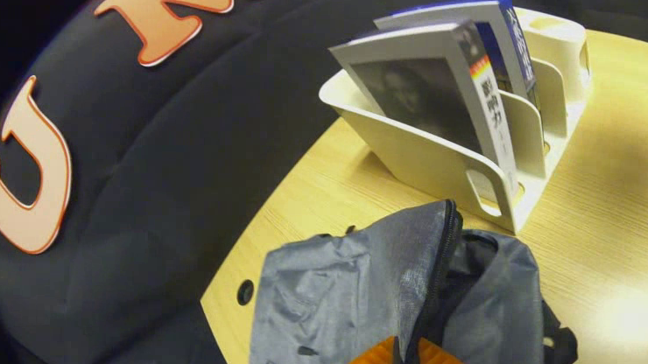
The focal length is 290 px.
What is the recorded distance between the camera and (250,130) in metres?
0.561

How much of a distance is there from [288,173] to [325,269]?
34.7 centimetres

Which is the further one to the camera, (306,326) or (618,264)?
(306,326)

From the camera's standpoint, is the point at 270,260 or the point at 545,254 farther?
the point at 270,260

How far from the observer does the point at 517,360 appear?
5.61 inches

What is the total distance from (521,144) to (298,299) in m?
0.369

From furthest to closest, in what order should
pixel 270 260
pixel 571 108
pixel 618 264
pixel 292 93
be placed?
1. pixel 292 93
2. pixel 270 260
3. pixel 571 108
4. pixel 618 264

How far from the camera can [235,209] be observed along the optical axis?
1.984 feet

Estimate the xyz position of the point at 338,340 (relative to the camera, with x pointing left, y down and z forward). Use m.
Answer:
(-0.007, 0.208, 0.279)

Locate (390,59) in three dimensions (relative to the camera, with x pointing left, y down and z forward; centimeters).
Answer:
(-5.2, -12.9, 22.9)

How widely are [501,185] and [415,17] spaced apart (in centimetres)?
23.1

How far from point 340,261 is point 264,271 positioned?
6.41 inches

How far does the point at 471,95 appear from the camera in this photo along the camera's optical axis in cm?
19.1

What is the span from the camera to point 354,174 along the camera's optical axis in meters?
0.530

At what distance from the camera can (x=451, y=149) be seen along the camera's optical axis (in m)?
0.209

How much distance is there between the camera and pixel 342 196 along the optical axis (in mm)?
513

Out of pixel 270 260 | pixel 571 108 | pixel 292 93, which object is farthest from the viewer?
pixel 292 93

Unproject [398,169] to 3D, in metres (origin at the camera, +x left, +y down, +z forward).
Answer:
(-0.105, -0.022, 0.386)

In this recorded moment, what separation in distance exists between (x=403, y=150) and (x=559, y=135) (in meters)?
0.233

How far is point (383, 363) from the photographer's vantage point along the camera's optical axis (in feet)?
0.310

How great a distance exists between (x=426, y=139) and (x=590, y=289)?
24.1 centimetres

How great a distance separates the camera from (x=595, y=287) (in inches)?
6.22

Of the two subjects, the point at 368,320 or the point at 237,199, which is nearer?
the point at 368,320
